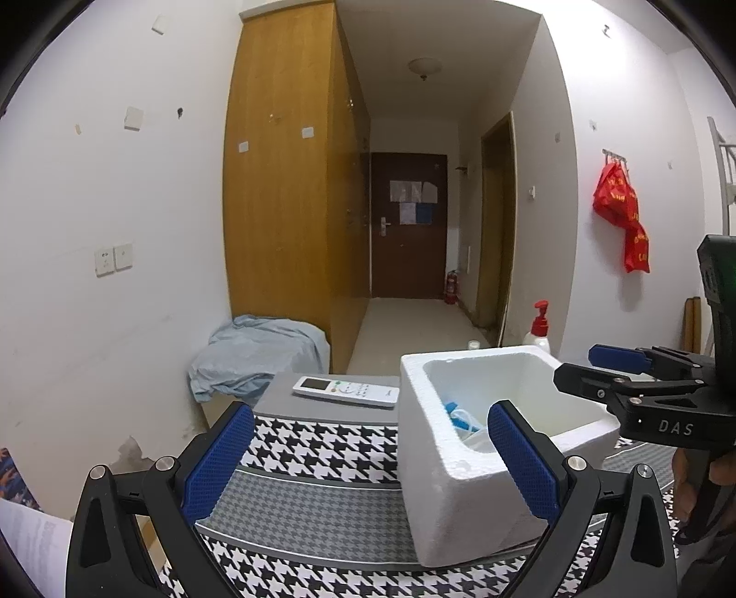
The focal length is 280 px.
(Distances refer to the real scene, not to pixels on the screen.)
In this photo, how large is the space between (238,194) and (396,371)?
159.3 centimetres

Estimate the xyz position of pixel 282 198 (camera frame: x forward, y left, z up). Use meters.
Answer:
(1.271, 0.437, 0.606)

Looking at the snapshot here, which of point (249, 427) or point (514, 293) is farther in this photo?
point (514, 293)

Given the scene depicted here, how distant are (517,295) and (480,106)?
209.8 cm

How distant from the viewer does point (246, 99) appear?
1084 millimetres

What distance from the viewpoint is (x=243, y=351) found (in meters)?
1.19

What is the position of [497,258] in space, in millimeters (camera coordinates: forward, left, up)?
(2610, -1289, 621)

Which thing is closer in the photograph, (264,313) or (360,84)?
(264,313)

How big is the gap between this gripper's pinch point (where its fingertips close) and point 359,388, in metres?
0.38

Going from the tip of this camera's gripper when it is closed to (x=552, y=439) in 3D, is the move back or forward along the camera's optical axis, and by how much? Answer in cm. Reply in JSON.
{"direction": "forward", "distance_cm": 2.7}

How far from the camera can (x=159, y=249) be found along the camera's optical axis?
87.0cm

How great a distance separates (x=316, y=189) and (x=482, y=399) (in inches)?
49.22

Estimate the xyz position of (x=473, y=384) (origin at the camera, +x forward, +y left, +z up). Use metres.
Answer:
(0.302, -0.117, -0.073)

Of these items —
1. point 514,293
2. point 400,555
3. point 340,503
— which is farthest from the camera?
point 514,293

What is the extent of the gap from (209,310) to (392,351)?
1.55m

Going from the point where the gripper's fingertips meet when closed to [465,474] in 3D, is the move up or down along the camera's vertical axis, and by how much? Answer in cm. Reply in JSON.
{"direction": "down", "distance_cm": 5.6}

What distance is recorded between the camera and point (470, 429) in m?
0.27

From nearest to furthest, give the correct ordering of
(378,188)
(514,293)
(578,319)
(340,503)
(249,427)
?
(249,427)
(340,503)
(578,319)
(514,293)
(378,188)

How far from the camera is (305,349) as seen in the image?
50.84 inches

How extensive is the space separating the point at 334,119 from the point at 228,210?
0.76 meters

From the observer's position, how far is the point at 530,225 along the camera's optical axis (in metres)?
1.62

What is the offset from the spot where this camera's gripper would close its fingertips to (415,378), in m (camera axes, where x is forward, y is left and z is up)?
(0.125, -0.042, -0.019)

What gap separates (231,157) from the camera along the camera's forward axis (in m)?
1.20

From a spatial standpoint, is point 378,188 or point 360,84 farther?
point 378,188

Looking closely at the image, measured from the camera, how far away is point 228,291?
4.776 ft

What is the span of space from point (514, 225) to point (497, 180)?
31.77 inches

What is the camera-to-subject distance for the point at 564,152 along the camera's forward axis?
1062 millimetres
